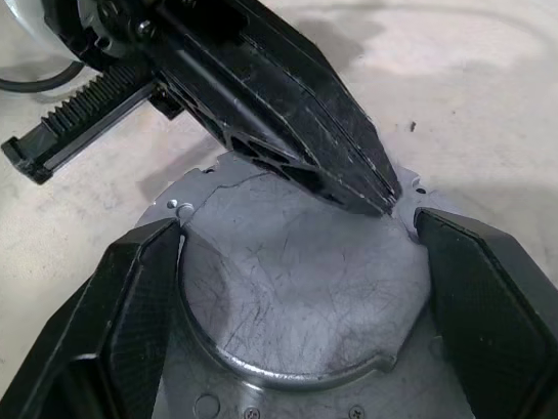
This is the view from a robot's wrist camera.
Between the spot at pixel (98, 174) and the motor housing at (245, 403), the one closer to the camera is the motor housing at (245, 403).
The additional distance from the camera to the spot at pixel (504, 89), beyond the lid at (297, 289), is 3.3 in.
The spot at pixel (391, 370) sits 3.4 in from the camera.
Straight-line distance, the lid at (297, 289) to the spot at pixel (158, 40): 2.8 in.
The depth at the spot at pixel (418, 263) is 3.8 in.
